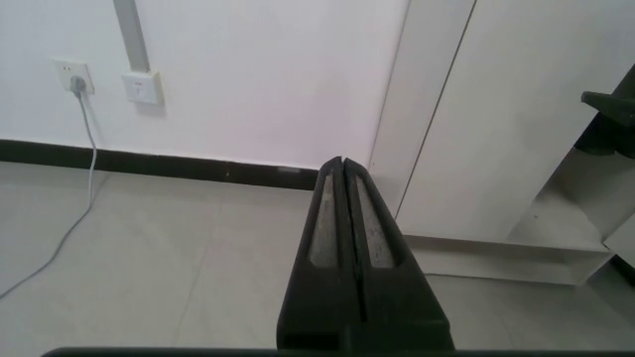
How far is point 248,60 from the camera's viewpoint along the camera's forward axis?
0.621m

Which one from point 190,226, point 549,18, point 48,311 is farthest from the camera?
point 190,226

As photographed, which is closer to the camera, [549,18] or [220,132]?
[549,18]

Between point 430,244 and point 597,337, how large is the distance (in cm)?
35.9

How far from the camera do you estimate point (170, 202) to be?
72.3cm

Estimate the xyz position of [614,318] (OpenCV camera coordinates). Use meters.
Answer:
(0.626, 0.284, 0.659)

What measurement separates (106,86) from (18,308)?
1.400ft

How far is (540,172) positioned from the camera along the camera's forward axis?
0.494 m

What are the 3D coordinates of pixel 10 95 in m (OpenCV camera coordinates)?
(-0.630, -0.180, 0.658)

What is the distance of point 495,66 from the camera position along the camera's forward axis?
0.387 m

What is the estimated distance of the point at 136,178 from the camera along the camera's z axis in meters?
0.764

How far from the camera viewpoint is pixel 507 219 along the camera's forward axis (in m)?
0.565

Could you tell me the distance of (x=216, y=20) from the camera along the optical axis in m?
0.577

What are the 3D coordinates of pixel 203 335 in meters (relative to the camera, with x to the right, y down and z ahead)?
(-0.183, 0.252, 0.526)

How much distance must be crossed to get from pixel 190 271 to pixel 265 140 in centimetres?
31.4

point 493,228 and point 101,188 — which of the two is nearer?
point 493,228

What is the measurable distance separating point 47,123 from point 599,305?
4.145 ft

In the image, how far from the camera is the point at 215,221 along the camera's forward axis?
70.1 cm

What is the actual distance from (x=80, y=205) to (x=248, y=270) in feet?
1.314

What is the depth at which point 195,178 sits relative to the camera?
2.545 ft

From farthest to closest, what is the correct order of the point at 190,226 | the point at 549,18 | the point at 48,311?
the point at 190,226 → the point at 48,311 → the point at 549,18

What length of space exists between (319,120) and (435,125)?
30.7cm
